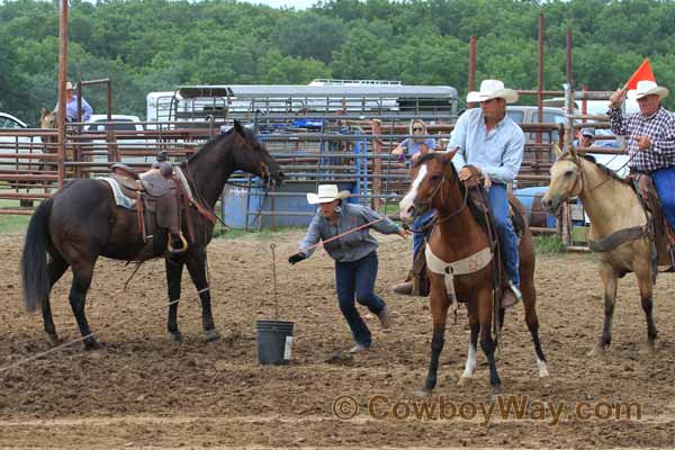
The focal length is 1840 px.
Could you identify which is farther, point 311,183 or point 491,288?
point 311,183

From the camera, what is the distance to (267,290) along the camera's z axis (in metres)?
20.0

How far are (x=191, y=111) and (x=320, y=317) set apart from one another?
23.1m

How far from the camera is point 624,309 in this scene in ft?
59.6

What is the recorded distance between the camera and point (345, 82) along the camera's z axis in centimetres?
5264

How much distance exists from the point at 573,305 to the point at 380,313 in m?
3.81

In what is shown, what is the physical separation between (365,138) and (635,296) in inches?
310

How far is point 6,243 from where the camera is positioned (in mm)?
25432

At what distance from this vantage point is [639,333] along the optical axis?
53.5ft

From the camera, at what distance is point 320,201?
14220 mm

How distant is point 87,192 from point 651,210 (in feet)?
15.5

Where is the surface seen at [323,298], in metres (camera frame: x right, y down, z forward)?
(-0.15, 0.77, 19.18)

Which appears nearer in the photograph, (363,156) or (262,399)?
(262,399)

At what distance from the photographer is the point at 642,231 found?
15.2 meters

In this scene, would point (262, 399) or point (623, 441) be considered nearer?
point (623, 441)

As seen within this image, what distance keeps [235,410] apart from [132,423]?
78 centimetres

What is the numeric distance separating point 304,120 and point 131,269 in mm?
11078

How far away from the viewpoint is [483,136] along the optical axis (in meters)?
12.8

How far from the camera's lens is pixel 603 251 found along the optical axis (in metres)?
15.4

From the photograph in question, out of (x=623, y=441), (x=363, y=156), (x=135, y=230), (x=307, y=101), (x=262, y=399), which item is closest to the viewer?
(x=623, y=441)

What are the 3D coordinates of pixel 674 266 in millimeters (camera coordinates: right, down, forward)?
(2873, 350, 15678)

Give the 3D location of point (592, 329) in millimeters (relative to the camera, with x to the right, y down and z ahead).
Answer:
(2301, 940, 16606)

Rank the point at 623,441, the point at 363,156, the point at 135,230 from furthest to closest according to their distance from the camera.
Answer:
the point at 363,156, the point at 135,230, the point at 623,441
